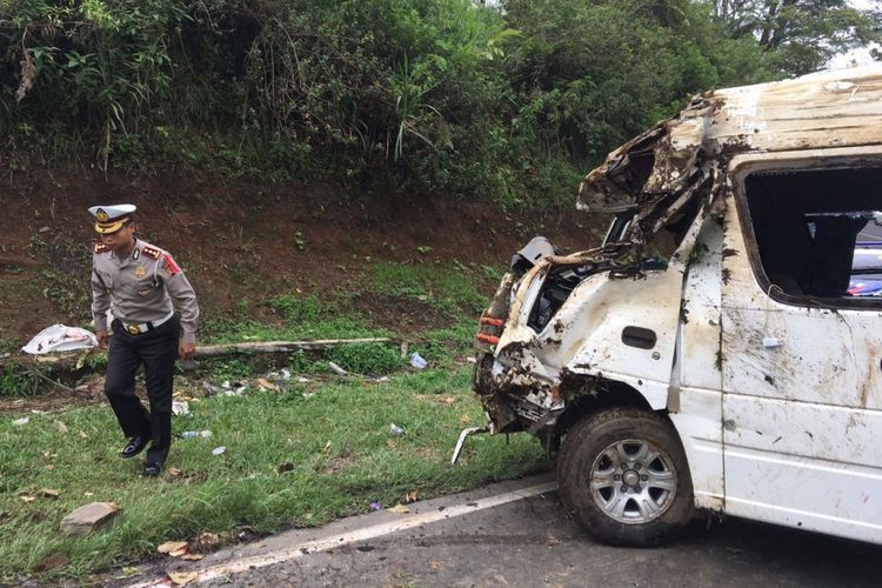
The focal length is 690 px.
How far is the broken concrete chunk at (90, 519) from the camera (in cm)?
354.1
